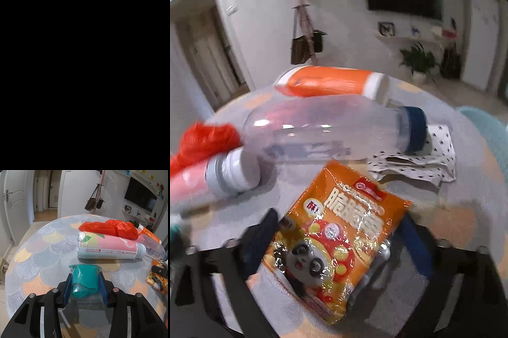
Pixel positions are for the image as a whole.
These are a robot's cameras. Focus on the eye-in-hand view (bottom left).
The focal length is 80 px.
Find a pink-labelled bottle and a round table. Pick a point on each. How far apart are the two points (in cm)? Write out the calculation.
Pink-labelled bottle: pixel (109, 248), depth: about 13.6 cm
Round table: pixel (34, 260), depth: about 13.8 cm
Gap in the image plane: about 14.8 cm
Depth gap = 13.8 - 13.6 = 0.2 cm
Straight-line distance = sqrt(gap in the image plane^2 + depth gap^2) = sqrt(14.8^2 + 0.2^2) = 14.8 cm
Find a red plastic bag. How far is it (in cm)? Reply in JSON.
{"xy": [109, 228], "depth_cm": 15.0}
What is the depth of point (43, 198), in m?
2.00
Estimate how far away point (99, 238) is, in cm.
13.4
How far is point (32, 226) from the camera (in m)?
1.53
